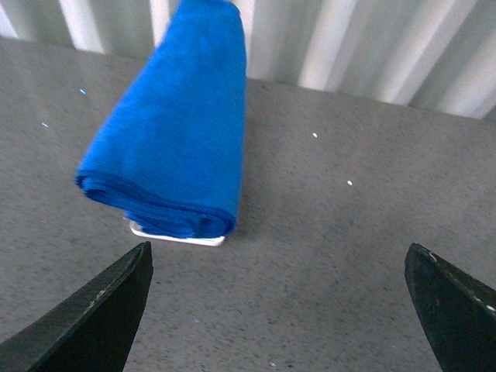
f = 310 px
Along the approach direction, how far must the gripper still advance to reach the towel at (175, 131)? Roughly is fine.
20 cm.
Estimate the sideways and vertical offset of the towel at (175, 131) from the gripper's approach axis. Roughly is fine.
8 cm left, 3 cm down.
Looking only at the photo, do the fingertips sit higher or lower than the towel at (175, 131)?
Lower.
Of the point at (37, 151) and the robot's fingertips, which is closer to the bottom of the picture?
The robot's fingertips.
